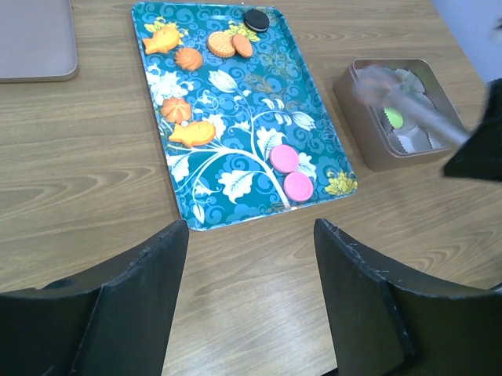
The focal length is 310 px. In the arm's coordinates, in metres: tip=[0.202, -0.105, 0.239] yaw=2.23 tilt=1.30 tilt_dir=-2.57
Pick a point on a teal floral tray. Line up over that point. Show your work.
Teal floral tray: pixel (262, 102)
Going straight down, the gripper lands at: (196, 282)
Gap right in the picture ≈ 0.083 m
Gap up in the picture ≈ 0.270 m
Picture right, in the arm's axes = (cos(yaw), sin(yaw)) = (cos(2.23), sin(2.23)) = (-0.612, 0.790)
Picture up, in the arm's axes = (-sin(yaw), cos(yaw)) = (-0.790, -0.612)
Move = gap right · picture right + gap up · picture up = 0.083 · (-0.612, 0.790) + 0.270 · (-0.790, -0.612) = (-0.264, -0.100) m
New position = tip + move = (0.202, -0.105) + (-0.264, -0.100) = (-0.062, -0.205) m
Distance to move = √((-0.264)² + (-0.100)²) = 0.282 m
Lined up to begin with (within 0.02 m)? 0.282 ≥ 0.02, so no
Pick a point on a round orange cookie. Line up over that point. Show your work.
Round orange cookie: pixel (220, 45)
Going straight down, the gripper lands at: (196, 282)
Gap right in the picture ≈ 0.012 m
Gap up in the picture ≈ 0.356 m
Picture right, in the arm's axes = (cos(yaw), sin(yaw)) = (cos(2.23), sin(2.23)) = (-0.612, 0.790)
Picture up, in the arm's axes = (-sin(yaw), cos(yaw)) = (-0.790, -0.612)
Move = gap right · picture right + gap up · picture up = 0.012 · (-0.612, 0.790) + 0.356 · (-0.790, -0.612) = (-0.289, -0.208) m
New position = tip + move = (0.202, -0.105) + (-0.289, -0.208) = (-0.087, -0.313) m
Distance to move = √((-0.289)² + (-0.208)²) = 0.356 m
Lined up to begin with (within 0.02 m)? 0.356 ≥ 0.02, so no
